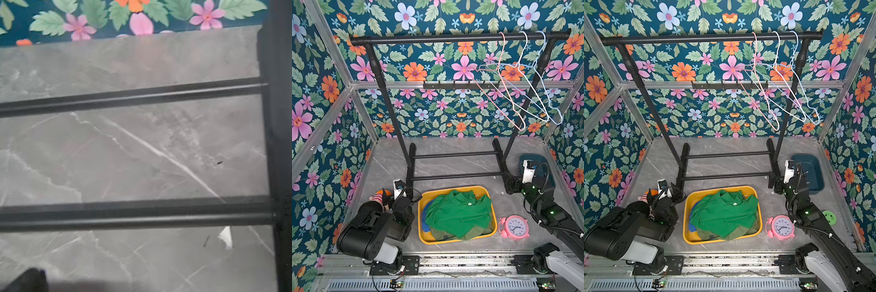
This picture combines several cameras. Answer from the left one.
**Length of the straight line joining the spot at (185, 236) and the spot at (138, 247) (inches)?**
Just about 2 inches.

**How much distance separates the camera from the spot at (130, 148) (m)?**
The camera is 0.44 metres from the spot at (130, 148).

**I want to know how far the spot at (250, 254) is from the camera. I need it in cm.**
31 centimetres or so.

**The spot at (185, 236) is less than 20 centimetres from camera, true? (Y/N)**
N.

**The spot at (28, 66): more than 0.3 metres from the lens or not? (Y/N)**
Y.

